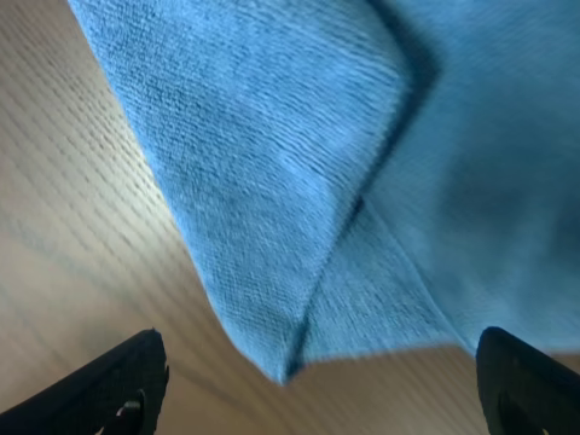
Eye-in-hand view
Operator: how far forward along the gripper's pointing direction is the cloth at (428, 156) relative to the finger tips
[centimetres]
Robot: 6.2 centimetres
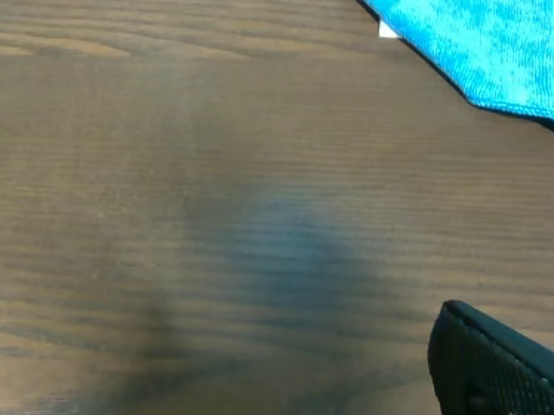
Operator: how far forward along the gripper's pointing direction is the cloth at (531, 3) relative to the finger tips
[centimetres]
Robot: 27.7 centimetres
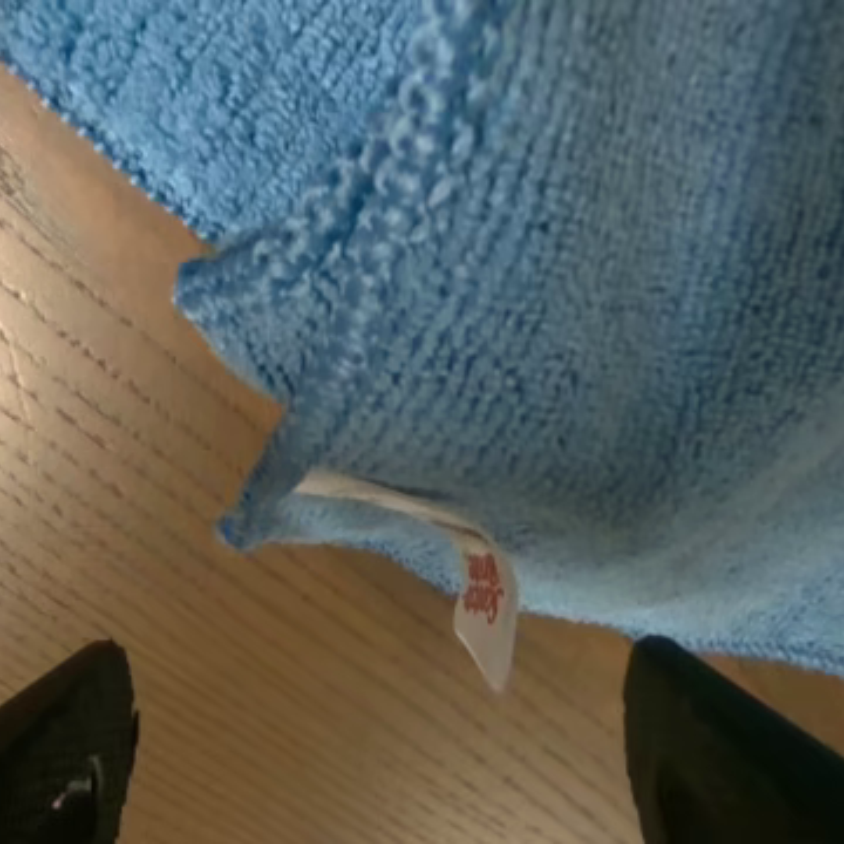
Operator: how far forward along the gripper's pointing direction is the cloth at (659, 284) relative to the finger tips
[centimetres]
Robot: 3.9 centimetres
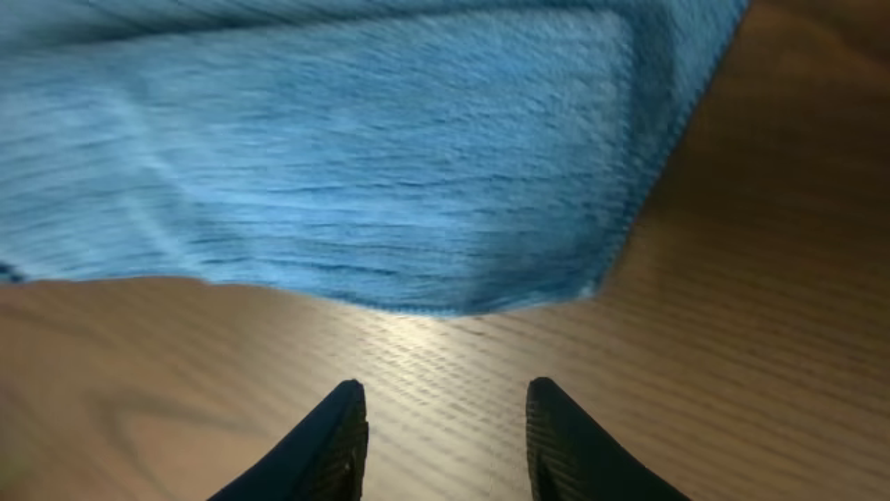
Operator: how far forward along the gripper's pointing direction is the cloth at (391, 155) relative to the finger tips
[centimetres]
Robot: 6.2 centimetres
